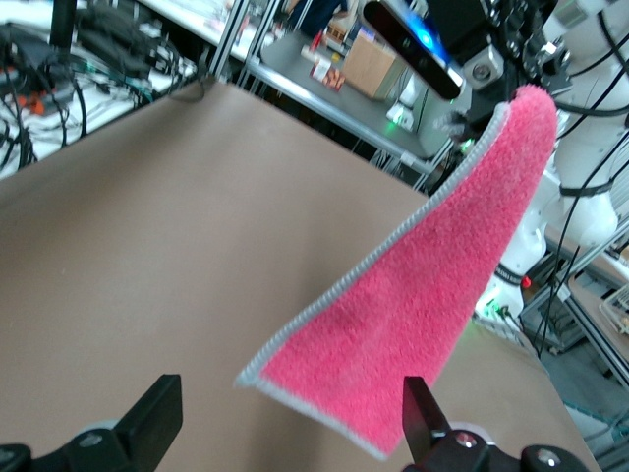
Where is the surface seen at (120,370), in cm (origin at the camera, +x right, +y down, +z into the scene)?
(-22.8, 15.0, 43.7)

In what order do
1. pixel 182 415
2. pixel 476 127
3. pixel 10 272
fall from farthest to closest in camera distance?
1. pixel 10 272
2. pixel 476 127
3. pixel 182 415

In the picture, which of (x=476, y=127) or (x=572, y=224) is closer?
(x=476, y=127)

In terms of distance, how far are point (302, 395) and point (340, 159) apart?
1.309 m

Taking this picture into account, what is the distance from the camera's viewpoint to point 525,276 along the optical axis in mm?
1057

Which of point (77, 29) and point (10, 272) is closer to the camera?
point (10, 272)

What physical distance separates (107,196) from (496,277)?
94.7 cm

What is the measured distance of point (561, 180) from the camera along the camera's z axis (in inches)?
33.84

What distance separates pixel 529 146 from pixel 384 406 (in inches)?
5.27

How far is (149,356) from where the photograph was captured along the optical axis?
468 millimetres

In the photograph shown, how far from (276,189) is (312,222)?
0.434ft

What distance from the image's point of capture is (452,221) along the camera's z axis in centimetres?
16.6

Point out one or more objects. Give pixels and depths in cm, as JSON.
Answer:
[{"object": "towel", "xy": [432, 276], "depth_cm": 17.2}]

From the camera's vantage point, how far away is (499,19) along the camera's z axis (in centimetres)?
21.1

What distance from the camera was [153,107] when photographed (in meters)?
0.977

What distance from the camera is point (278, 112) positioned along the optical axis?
1467mm

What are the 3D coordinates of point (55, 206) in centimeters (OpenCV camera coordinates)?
(-39.6, -5.2, 57.0)

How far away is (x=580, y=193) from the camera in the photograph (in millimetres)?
844
